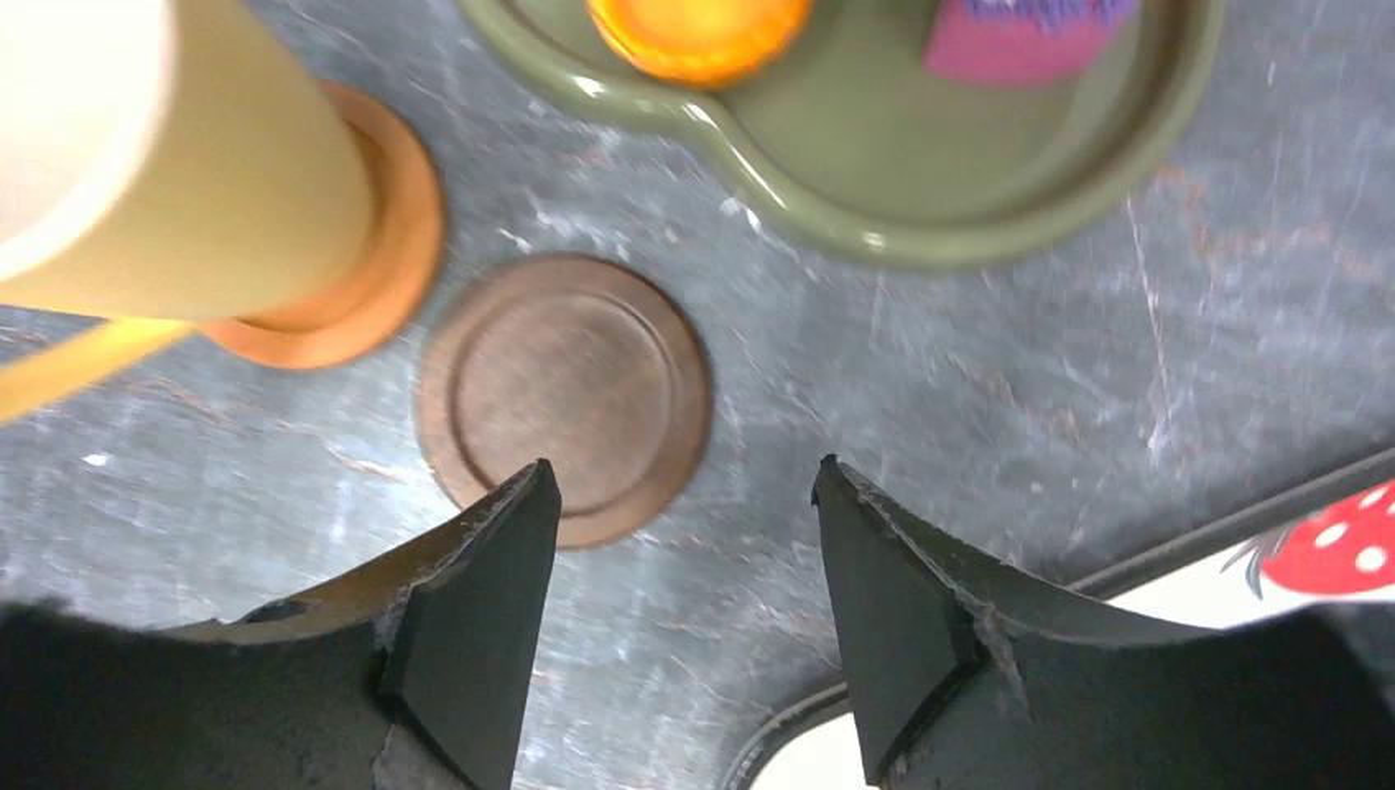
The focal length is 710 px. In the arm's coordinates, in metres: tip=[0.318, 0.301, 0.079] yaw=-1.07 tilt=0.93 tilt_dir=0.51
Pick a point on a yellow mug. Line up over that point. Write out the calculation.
Yellow mug: at (191, 198)
Where the gripper would land: (691, 462)
Gap right in the picture ≈ -0.090 m
Gap up in the picture ≈ 0.053 m
Picture right, in the arm's axes = (cos(yaw), sin(yaw)) = (cos(-1.07), sin(-1.07)) = (0.480, -0.877)
Picture up, in the arm's axes = (-sin(yaw), cos(yaw)) = (0.877, 0.480)
Move = gap right × picture right + gap up × picture up = -0.090 × (0.480, -0.877) + 0.053 × (0.877, 0.480) = (0.003, 0.104) m
Goal = tip + move = (0.318, 0.301) + (0.003, 0.104) = (0.321, 0.405) m
Length of the move = √(0.003² + 0.104²) = 0.104 m
Lined up already (within 0.02 m)? 0.104 ≥ 0.02, so no
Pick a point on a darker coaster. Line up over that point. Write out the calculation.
Darker coaster: at (565, 366)
Where the gripper would land: (691, 462)
Gap right in the picture ≈ -0.039 m
Gap up in the picture ≈ 0.031 m
Picture right, in the arm's axes = (cos(yaw), sin(yaw)) = (cos(-1.07), sin(-1.07)) = (0.480, -0.877)
Picture up, in the arm's axes = (-sin(yaw), cos(yaw)) = (0.877, 0.480)
Move = gap right × picture right + gap up × picture up = -0.039 × (0.480, -0.877) + 0.031 × (0.877, 0.480) = (0.008, 0.049) m
Goal = tip + move = (0.318, 0.301) + (0.008, 0.049) = (0.326, 0.350) m
Length of the move = √(0.008² + 0.049²) = 0.050 m
Lined up already (within 0.02 m)? 0.050 ≥ 0.02, so no
